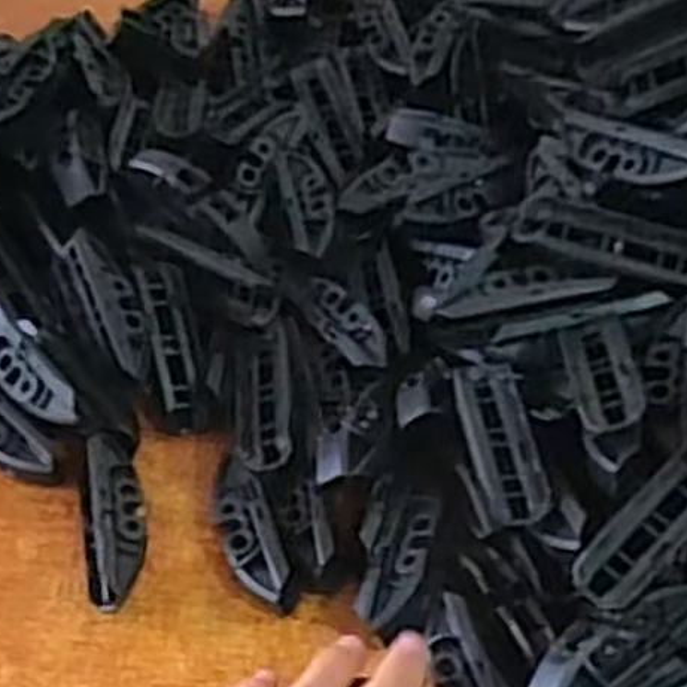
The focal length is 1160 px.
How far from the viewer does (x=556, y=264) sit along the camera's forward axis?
0.46 m

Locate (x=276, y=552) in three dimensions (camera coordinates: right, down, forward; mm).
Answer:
(-24, 74, 405)

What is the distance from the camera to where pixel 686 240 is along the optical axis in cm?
46.1

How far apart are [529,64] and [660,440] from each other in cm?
22.6

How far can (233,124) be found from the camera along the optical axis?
55.6cm

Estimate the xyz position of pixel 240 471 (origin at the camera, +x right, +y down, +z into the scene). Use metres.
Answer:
(-0.039, 0.049, 0.436)

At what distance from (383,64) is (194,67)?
9.7cm

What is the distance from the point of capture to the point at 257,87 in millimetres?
613

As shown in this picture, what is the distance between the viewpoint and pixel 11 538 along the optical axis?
42.8cm

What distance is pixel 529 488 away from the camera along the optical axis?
0.40m

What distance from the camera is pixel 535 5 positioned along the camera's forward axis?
1.906ft

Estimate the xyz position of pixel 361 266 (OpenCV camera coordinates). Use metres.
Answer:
(0.007, -0.032, 0.525)

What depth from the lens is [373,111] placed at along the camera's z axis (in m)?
0.62

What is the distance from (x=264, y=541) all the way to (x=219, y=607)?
3.1cm

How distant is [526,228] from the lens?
0.47 meters
